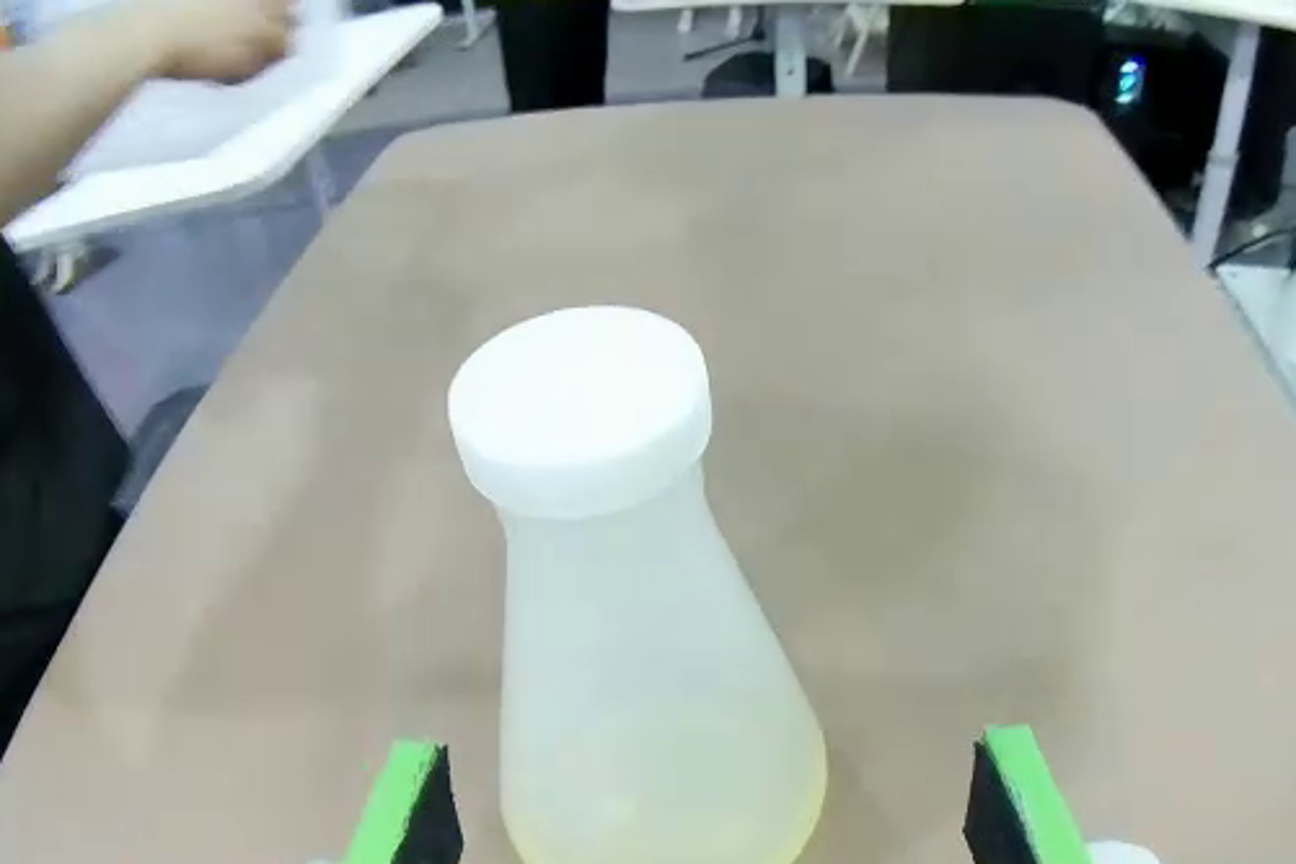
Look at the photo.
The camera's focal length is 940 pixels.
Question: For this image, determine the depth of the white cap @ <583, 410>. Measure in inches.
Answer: Estimated at 6.8 inches.

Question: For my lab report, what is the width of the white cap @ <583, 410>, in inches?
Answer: I'd put it at 1.9 inches.

